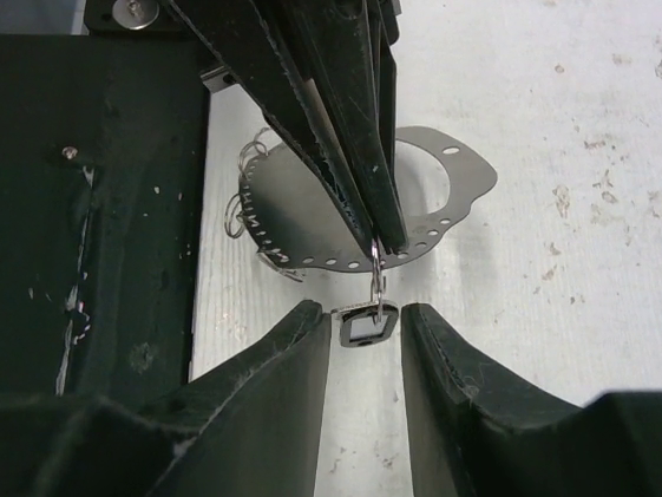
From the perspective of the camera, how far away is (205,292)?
30.2cm

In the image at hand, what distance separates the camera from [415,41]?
0.36m

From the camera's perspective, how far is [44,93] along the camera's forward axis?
0.34 m

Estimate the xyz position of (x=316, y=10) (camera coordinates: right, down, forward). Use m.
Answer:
(-0.003, -0.062, 0.135)

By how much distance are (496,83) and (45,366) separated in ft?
1.07

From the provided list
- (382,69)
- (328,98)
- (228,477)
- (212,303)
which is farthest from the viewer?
(212,303)

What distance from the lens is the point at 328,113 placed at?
152 mm

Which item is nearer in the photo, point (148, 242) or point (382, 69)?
point (382, 69)

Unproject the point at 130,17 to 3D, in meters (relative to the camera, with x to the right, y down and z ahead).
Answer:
(-0.133, -0.154, 0.352)

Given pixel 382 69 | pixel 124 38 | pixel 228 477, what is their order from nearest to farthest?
pixel 228 477 → pixel 382 69 → pixel 124 38

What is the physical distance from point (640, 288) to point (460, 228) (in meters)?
0.12

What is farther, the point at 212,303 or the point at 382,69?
the point at 212,303

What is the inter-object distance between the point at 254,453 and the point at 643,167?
0.35 metres

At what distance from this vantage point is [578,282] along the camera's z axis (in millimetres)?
302

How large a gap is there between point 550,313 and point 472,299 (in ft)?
0.16

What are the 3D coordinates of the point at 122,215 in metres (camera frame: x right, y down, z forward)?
(-0.123, -0.020, 0.315)

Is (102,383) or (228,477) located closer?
(228,477)

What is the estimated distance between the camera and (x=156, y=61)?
347 millimetres

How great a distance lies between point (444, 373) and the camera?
0.296 ft

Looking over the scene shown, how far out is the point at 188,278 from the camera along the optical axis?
30.5 centimetres

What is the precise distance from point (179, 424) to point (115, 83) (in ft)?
1.07

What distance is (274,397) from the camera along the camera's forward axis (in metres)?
0.08

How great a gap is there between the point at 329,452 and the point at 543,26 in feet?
1.06
